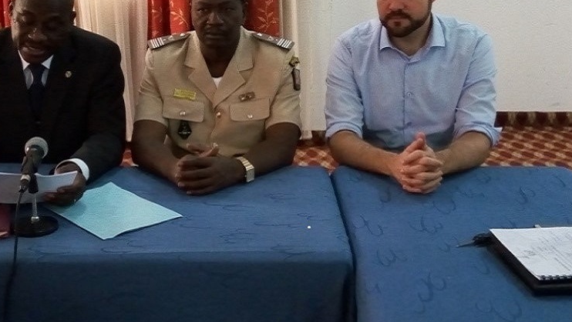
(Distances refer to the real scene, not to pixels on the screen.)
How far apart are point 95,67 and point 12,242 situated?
0.81m

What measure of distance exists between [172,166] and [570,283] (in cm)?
107

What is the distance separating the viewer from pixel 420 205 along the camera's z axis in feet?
5.92

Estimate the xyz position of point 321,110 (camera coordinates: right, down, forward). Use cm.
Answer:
(22, -32, 439)

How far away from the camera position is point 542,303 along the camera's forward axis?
1.36 meters

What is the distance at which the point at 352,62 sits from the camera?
2.32 meters

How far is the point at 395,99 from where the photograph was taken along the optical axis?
7.59 feet

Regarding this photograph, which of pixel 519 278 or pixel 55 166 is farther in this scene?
pixel 55 166

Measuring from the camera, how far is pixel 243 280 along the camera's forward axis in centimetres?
151

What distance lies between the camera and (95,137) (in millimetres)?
2120

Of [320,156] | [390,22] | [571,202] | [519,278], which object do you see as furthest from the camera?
[320,156]

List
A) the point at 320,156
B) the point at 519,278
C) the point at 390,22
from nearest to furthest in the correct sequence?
the point at 519,278, the point at 390,22, the point at 320,156

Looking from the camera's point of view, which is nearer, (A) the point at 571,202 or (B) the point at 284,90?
(A) the point at 571,202

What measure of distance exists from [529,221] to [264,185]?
26.9 inches

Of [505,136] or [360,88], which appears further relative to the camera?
[505,136]

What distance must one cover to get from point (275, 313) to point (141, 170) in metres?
0.74

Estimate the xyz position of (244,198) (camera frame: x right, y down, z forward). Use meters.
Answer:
(-0.11, 0.10, 1.83)

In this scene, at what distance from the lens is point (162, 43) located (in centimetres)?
235

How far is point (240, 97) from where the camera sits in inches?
89.8

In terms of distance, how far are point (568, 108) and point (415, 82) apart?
2.75m

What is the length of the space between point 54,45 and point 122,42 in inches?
78.9

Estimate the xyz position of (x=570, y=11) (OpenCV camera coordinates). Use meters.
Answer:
(1.79, -0.94, 4.42)

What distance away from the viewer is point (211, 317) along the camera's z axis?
1.53 m
